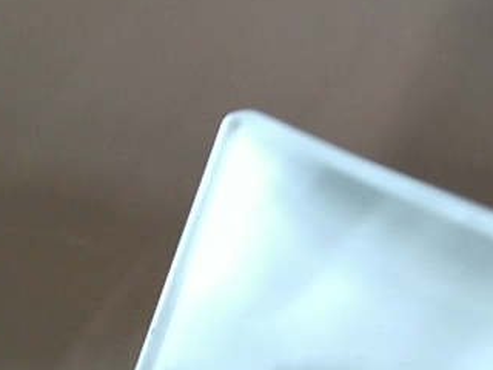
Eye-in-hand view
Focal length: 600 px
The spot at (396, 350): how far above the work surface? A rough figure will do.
around 208mm
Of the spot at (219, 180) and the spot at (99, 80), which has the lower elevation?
the spot at (99, 80)
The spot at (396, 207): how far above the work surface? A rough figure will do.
around 209mm
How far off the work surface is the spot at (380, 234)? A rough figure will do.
around 208mm
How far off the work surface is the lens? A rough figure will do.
around 399mm
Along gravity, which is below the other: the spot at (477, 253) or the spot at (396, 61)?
the spot at (396, 61)
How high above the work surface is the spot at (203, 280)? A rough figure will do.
around 208mm
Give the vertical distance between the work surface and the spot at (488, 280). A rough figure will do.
around 210mm
